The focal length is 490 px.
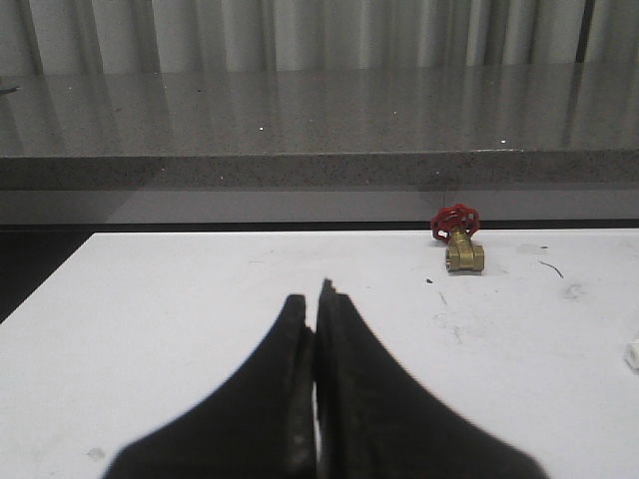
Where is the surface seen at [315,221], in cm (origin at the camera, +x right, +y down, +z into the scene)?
(-0.7, 0.4, 58.7)

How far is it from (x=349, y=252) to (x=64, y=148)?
36.7 cm

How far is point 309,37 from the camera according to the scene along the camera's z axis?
3.627ft

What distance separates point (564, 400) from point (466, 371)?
0.212 feet

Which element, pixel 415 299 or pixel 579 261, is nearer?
pixel 415 299

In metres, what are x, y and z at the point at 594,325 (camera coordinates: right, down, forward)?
(0.225, 0.089, 0.405)

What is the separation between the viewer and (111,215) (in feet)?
1.951

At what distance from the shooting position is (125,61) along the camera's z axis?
1.146 metres

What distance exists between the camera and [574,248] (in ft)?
1.716

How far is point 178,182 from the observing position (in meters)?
0.570

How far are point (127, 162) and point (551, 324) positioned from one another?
465 mm

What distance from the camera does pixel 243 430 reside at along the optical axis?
65 millimetres

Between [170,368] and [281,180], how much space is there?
255 mm

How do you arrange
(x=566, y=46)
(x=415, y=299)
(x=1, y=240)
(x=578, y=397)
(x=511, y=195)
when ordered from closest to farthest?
(x=578, y=397), (x=415, y=299), (x=511, y=195), (x=1, y=240), (x=566, y=46)

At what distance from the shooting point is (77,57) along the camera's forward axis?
1165 millimetres

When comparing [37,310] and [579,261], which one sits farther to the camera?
[579,261]

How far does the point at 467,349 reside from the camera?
38.2 cm

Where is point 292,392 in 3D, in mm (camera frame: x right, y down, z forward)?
(-5, 28, 79)

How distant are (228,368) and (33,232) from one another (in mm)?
388

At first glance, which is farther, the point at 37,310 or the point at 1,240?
the point at 1,240

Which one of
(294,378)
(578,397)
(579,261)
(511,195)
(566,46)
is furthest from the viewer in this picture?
(566,46)

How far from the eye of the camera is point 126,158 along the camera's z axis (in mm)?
560

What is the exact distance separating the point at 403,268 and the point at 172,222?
287 mm
